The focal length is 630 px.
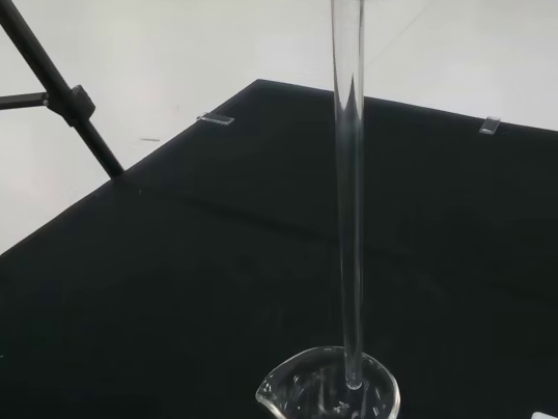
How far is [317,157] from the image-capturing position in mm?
751

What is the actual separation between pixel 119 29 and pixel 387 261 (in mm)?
3033

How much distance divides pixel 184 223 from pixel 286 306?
16.1 centimetres

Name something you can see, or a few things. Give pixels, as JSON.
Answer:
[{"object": "long glass rod", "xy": [351, 199]}, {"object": "small clear beaker", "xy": [332, 415]}]

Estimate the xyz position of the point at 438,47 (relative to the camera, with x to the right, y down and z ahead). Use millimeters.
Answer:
(769, -786, 3071)

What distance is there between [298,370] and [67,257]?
31.6cm

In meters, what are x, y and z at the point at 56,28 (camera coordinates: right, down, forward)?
(-1.133, -0.925, 3.311)

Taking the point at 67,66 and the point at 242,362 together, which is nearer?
the point at 242,362

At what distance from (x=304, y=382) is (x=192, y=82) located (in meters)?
2.465

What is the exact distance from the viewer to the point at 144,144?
2.224 m

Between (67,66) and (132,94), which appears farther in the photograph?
(67,66)

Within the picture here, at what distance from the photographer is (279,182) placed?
703mm

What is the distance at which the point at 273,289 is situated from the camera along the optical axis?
1.793ft

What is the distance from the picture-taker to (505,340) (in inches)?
19.37

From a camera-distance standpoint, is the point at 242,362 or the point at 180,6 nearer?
the point at 242,362

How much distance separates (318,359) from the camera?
0.356m

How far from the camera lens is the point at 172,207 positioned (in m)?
0.661

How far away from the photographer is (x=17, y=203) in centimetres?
183.0
